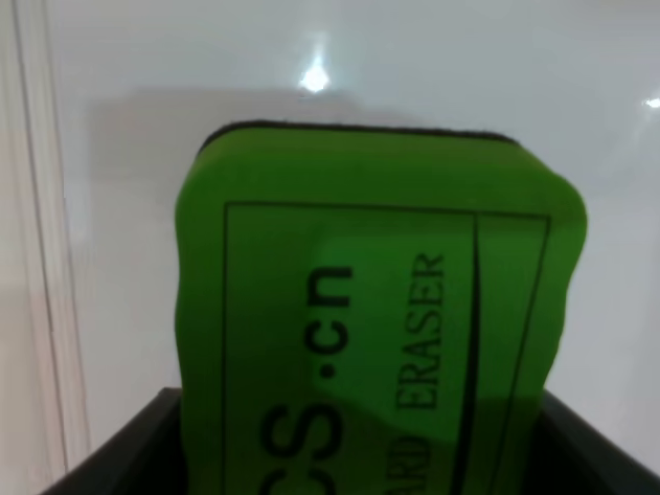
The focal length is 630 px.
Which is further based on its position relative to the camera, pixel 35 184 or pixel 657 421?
pixel 657 421

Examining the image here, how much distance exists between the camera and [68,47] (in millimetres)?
242

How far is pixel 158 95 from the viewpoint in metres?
0.251

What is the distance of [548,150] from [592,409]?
0.131 metres

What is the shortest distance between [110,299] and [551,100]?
8.05 inches

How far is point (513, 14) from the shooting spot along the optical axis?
26.1 centimetres

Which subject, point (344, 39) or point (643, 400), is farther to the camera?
point (643, 400)

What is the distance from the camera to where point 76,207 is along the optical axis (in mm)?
257

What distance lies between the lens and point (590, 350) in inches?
12.03

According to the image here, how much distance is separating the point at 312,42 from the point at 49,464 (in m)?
0.214

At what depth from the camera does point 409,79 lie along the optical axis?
0.262 m

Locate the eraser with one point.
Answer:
(379,332)

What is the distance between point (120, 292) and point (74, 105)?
0.254 feet

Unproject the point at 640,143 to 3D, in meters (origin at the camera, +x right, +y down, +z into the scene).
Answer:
(0.137, -0.046, 0.282)

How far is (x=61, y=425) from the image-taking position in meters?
0.281

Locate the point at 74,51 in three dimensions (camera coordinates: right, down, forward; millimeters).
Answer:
(-96, -74, 243)

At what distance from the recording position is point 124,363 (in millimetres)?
277
